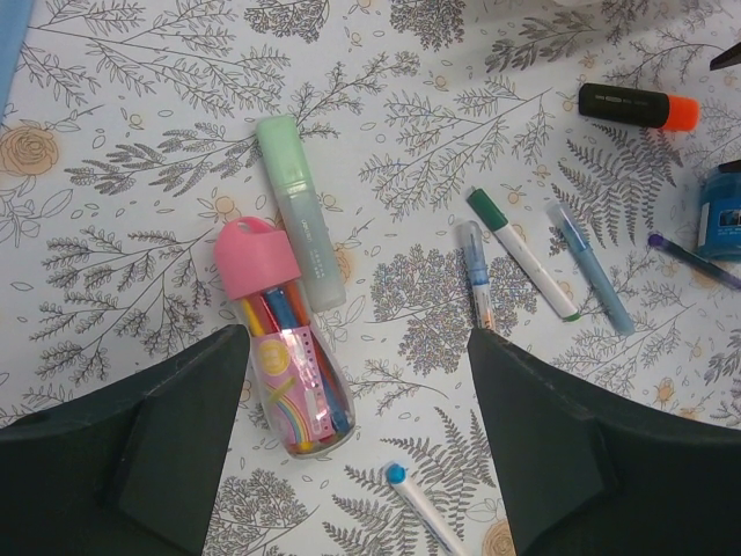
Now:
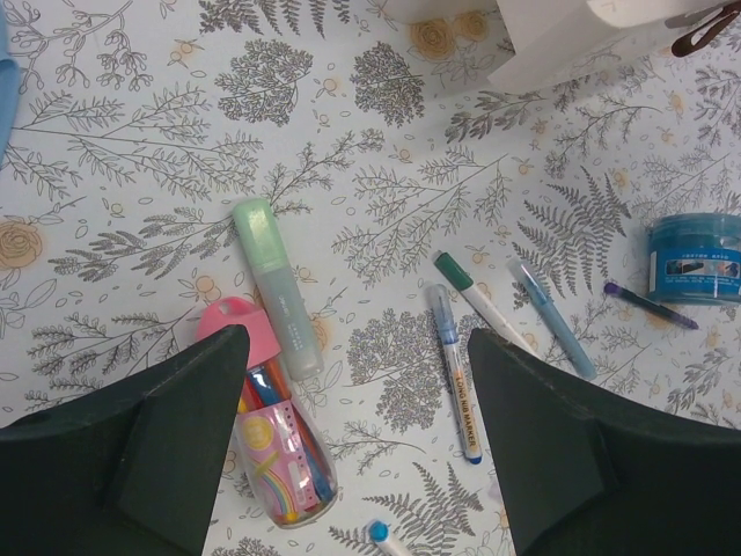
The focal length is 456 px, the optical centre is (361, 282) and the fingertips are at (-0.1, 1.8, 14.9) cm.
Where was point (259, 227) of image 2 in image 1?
[283, 147]
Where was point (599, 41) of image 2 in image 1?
out of view
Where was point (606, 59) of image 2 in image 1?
out of view
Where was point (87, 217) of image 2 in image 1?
[105, 126]
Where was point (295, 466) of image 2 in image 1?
[312, 394]
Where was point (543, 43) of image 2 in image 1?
out of view
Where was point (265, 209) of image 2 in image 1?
[291, 128]
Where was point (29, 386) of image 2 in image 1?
[44, 297]
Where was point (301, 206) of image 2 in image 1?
[328, 130]
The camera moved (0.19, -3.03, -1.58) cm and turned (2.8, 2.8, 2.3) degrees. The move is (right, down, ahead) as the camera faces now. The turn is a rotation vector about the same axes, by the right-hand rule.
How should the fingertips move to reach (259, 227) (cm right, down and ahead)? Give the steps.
Match in image 1: (283, 147)
Lens distortion: small
Corrected for the turn = (283, 147) rotated by (-2.8, -2.8, -2.3) degrees = (256, 173)
Parallax in y = 173 − 227 = -54 px
Pixels from centre = 173 − 282 = -109 px
Depth = (focal length × move down − pixels from centre × move ahead) ÷ parallax = (456 × (-3.03) − (-109) × (-1.58)) ÷ (-54) = (-1381.68 − 172.22) ÷ (-54) = -1553.9 ÷ (-54) = 28.8 cm
Right of the camera = (x − centre x) × depth ÷ focal length = (259 − 361) × 28.8 ÷ 456 = -6.4 cm
Down from the camera = (y − centre y) × depth ÷ focal length = (227 − 282) × 28.8 ÷ 456 = -3.5 cm
Offset = (right, down, depth) − fingertips = (-6.4, -3.5, 28.8) − (-0.1, 1.8, 14.9) = (-6.3, -5.3, 13.9) cm
Between the fingers? no
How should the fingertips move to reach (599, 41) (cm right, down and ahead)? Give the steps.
Match in image 1: out of view, so can't triangulate
Estimated depth ≈ 22.3 cm
Right of the camera ≈ 11.8 cm
Down from the camera ≈ -12.0 cm
Offset = (right, down, depth) − fingertips = (11.8, -12.0, 22.3) − (-0.1, 1.8, 14.9) = (11.9, -13.8, 7.4) cm
Between the fingers? no
